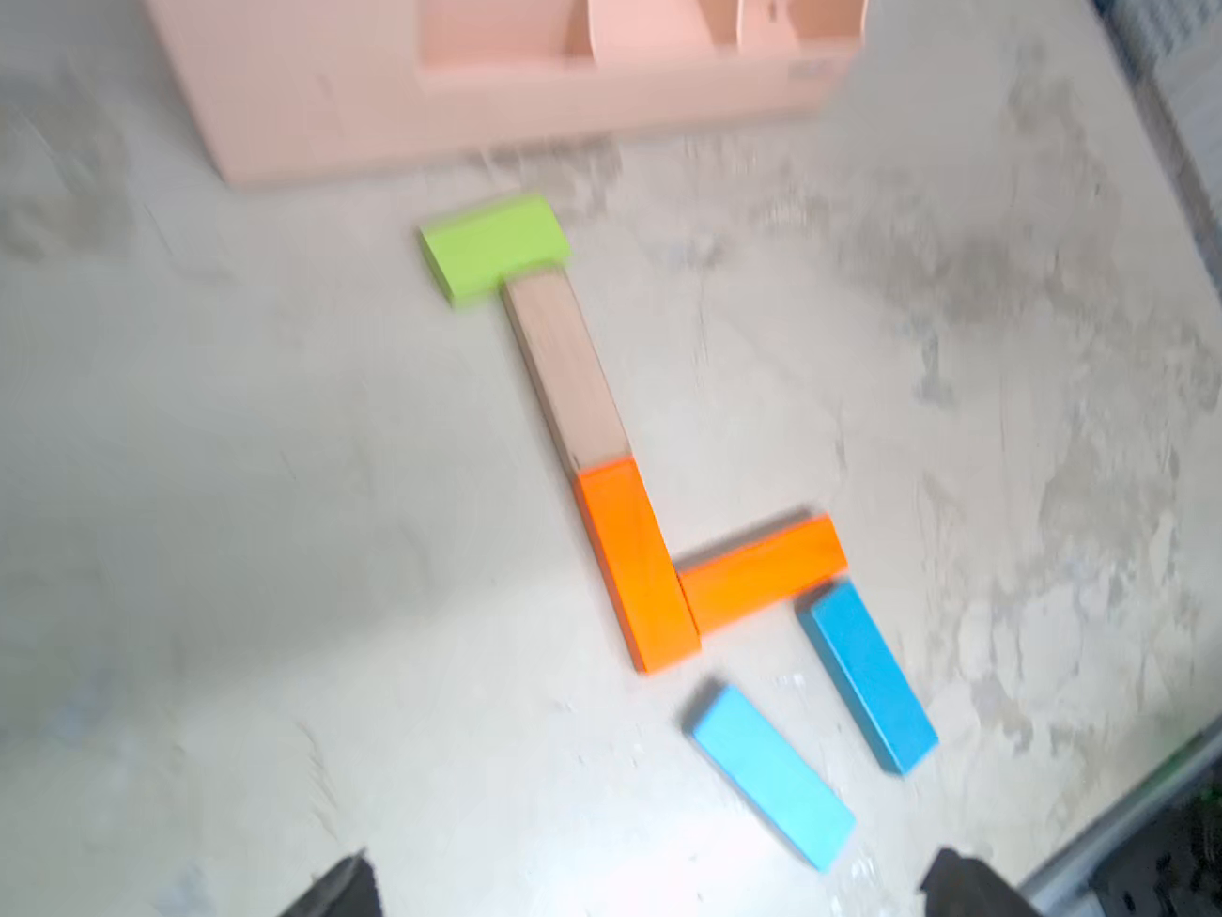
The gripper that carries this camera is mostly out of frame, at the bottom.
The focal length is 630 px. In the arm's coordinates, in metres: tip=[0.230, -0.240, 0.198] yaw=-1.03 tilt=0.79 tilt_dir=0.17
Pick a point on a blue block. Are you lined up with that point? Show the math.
Blue block: at (732, 730)
Spot straight below the gripper: (522, 776)
Offset right in the image ≈ 0.091 m
Offset up in the image ≈ 0.016 m
Image right, in the arm's axes = (cos(yaw), sin(yaw)) = (cos(-1.03), sin(-1.03)) = (0.515, -0.857)
Image up, in the arm's axes = (-sin(yaw), cos(yaw)) = (0.857, 0.515)
Move = offset right × image right + offset up × image up = 0.091 × (0.515, -0.857) + 0.016 × (0.857, 0.515) = (0.061, -0.070) m
Goal = tip + move = (0.230, -0.240) + (0.061, -0.070) = (0.291, -0.310) m
Length of the move = √(0.061² + (-0.070)²) = 0.093 m
Lined up (within 0.02 m)? 0.093 ≥ 0.02, so no
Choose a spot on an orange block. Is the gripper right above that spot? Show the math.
Orange block: at (613, 495)
Spot straight below the gripper: (522, 776)
Offset right in the image ≈ 0.032 m
Offset up in the image ≈ 0.112 m
Image right, in the arm's axes = (cos(yaw), sin(yaw)) = (cos(-1.03), sin(-1.03)) = (0.515, -0.857)
Image up, in the arm's axes = (-sin(yaw), cos(yaw)) = (0.857, 0.515)
Move = offset right × image right + offset up × image up = 0.032 × (0.515, -0.857) + 0.112 × (0.857, 0.515) = (0.112, 0.030) m
Goal = tip + move = (0.230, -0.240) + (0.112, 0.030) = (0.342, -0.210) m
Length of the move = √(0.112² + 0.030²) = 0.116 m
Lined up (within 0.02 m)? 0.116 ≥ 0.02, so no
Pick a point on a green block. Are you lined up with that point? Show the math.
Green block: at (501, 240)
Spot straight below the gripper: (522, 776)
Offset right in the image ≈ -0.024 m
Offset up in the image ≈ 0.218 m
Image right, in the arm's axes = (cos(yaw), sin(yaw)) = (cos(-1.03), sin(-1.03)) = (0.515, -0.857)
Image up, in the arm's axes = (-sin(yaw), cos(yaw)) = (0.857, 0.515)
Move = offset right × image right + offset up × image up = -0.024 × (0.515, -0.857) + 0.218 × (0.857, 0.515) = (0.174, 0.133) m
Goal = tip + move = (0.230, -0.240) + (0.174, 0.133) = (0.404, -0.107) m
Length of the move = √(0.174² + 0.133²) = 0.219 m
Lined up (within 0.02 m)? 0.219 ≥ 0.02, so no
